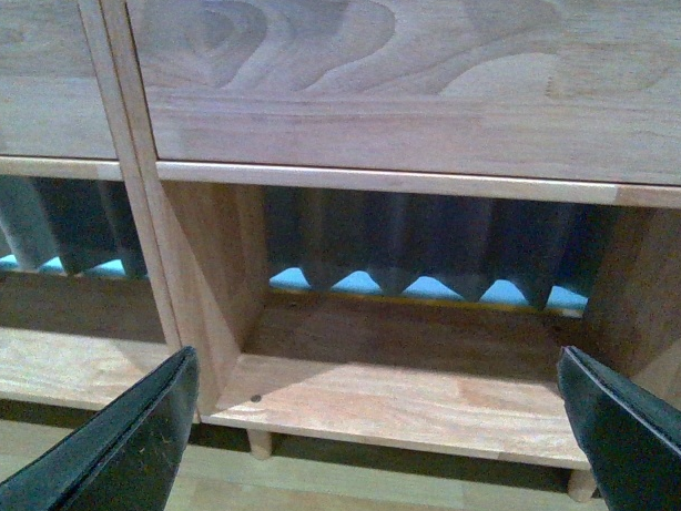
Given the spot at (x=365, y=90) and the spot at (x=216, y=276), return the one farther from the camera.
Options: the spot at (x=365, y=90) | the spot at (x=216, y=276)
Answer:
the spot at (x=216, y=276)
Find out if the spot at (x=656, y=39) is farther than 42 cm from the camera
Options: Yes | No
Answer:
No
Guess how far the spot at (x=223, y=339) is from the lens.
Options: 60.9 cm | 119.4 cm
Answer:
60.9 cm
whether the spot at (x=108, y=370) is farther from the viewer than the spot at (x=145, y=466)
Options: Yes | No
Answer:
Yes
